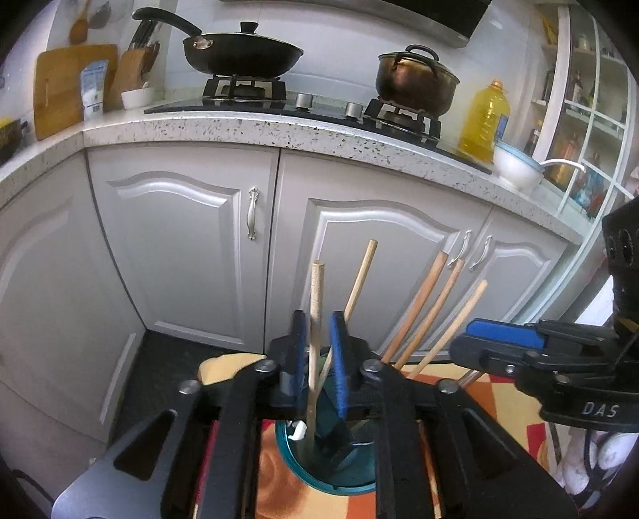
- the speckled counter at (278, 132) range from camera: 319 mm
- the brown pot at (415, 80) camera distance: 428 mm
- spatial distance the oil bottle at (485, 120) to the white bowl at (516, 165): 428 mm
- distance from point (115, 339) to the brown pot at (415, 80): 1066 mm
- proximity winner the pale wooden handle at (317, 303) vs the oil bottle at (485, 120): the pale wooden handle
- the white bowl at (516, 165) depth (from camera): 378 mm
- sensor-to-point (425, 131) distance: 599 mm
